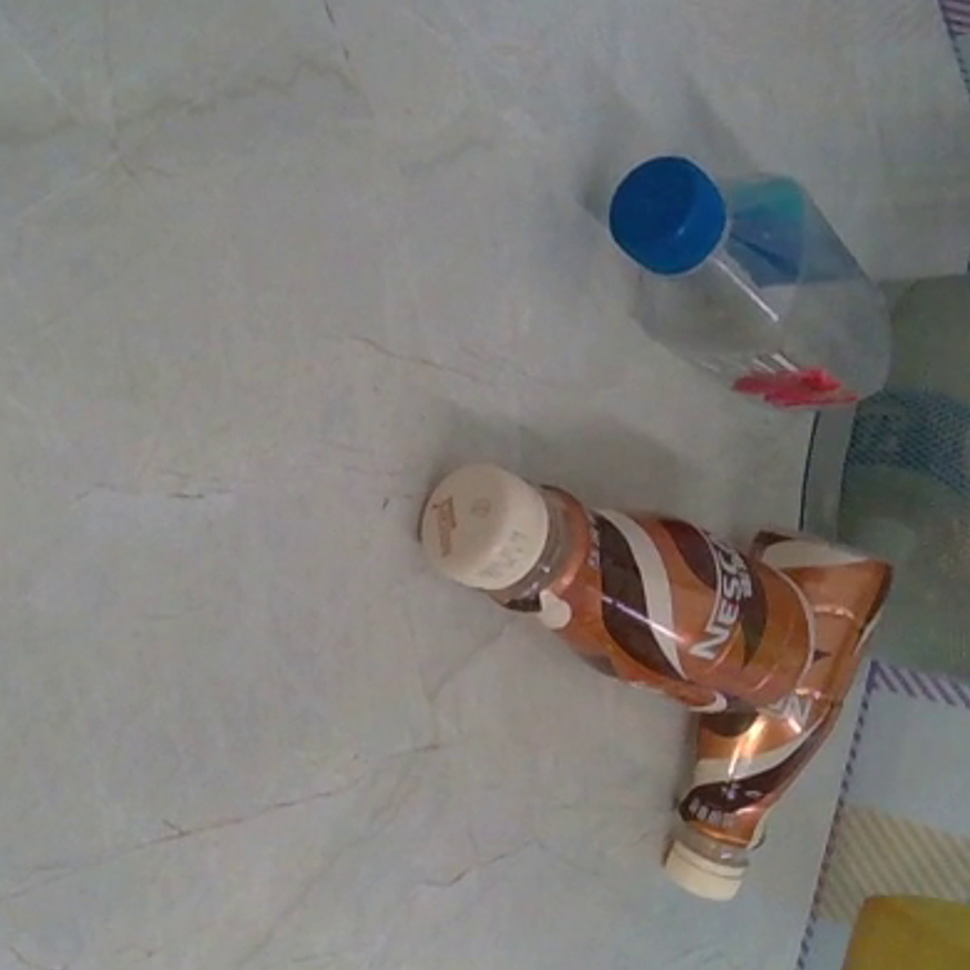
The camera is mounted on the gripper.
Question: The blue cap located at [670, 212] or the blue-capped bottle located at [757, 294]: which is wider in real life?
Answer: the blue-capped bottle

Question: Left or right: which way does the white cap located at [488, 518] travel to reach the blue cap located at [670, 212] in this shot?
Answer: right

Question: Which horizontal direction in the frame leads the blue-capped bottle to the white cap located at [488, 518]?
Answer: left

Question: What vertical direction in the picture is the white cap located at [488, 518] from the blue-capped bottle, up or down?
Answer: down

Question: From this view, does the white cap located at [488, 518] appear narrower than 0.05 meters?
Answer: yes

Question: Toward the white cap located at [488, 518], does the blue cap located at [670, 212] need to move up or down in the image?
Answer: down

